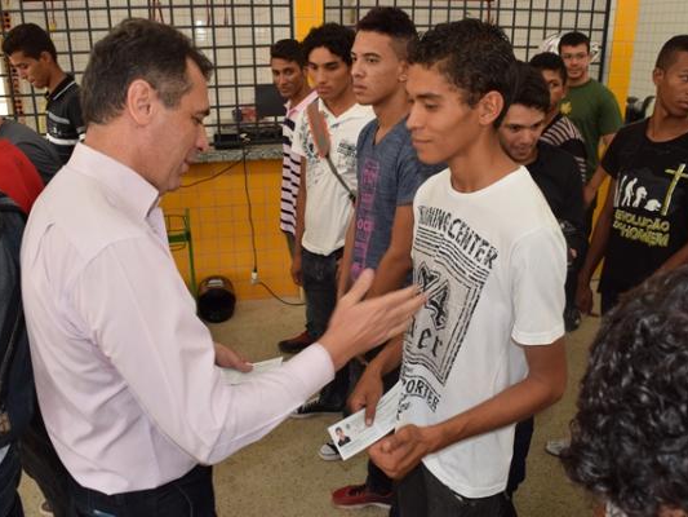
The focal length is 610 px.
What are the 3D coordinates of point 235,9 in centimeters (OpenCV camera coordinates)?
(-71, -164, 403)

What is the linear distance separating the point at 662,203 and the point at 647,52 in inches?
166

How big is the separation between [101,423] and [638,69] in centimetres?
601

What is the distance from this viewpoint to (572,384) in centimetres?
334

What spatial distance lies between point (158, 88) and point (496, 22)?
3.89m

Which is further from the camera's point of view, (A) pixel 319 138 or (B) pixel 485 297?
(A) pixel 319 138

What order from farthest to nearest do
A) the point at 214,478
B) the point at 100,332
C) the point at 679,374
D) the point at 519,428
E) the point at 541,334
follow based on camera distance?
the point at 214,478 > the point at 519,428 > the point at 541,334 > the point at 100,332 > the point at 679,374

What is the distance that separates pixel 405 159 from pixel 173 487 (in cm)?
124

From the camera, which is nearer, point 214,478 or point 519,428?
point 519,428

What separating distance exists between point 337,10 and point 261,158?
1116 millimetres

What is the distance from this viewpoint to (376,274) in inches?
82.2

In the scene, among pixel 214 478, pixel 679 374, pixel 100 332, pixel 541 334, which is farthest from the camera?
pixel 214 478

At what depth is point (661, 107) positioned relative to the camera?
2372 mm

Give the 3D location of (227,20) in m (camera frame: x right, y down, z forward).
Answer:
(-0.77, -1.57, 4.05)

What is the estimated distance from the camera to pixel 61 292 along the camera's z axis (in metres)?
1.03

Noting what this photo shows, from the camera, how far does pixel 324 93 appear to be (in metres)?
2.83

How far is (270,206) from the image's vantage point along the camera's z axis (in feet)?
14.0

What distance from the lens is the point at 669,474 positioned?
655 mm

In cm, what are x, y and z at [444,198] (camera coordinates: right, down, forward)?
(24, -14, 147)

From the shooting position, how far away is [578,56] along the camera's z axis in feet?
12.3

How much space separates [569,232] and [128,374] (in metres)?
1.95

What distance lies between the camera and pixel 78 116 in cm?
331

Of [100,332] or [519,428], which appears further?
[519,428]
